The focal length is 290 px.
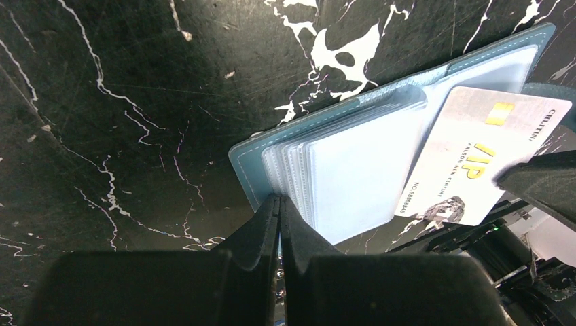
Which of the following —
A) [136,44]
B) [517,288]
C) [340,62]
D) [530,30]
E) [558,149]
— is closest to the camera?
[136,44]

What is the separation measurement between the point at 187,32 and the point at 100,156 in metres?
0.050

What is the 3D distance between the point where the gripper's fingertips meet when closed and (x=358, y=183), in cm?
4.2

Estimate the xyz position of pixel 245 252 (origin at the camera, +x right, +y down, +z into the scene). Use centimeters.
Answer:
(-1.0, 2.3, 7.6)

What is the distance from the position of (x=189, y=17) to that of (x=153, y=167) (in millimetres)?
55

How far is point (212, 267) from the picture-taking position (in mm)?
32

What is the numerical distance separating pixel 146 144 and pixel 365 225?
137 millimetres

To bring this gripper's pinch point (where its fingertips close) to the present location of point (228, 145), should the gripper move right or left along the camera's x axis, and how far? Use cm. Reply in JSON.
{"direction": "left", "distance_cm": 1.9}

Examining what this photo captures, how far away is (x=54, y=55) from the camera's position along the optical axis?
71 millimetres

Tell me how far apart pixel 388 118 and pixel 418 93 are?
0.058 ft

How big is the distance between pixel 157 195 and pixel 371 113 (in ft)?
0.309

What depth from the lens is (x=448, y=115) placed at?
5.59 inches

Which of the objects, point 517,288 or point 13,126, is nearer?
point 13,126

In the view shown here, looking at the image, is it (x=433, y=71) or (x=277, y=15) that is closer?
(x=277, y=15)

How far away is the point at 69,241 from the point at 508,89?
21.4 cm

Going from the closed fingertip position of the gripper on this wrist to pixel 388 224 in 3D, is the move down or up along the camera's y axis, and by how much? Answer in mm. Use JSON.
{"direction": "down", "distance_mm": 33}

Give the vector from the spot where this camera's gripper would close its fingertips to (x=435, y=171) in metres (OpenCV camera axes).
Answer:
(0.088, -0.015, 0.014)

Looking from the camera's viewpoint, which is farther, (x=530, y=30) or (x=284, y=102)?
(x=530, y=30)

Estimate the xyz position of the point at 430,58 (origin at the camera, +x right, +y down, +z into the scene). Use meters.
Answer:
(0.064, -0.046, 0.125)

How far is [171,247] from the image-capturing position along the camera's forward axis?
0.149 metres

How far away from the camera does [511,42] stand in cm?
13.2

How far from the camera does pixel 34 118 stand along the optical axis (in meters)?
0.079

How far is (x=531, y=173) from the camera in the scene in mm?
146

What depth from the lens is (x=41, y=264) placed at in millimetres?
121

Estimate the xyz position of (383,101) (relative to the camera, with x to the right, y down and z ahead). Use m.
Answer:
(0.043, -0.028, 0.126)

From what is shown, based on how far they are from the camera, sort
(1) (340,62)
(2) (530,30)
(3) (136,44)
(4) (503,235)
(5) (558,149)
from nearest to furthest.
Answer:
(3) (136,44)
(1) (340,62)
(2) (530,30)
(5) (558,149)
(4) (503,235)

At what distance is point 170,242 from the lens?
0.478 feet
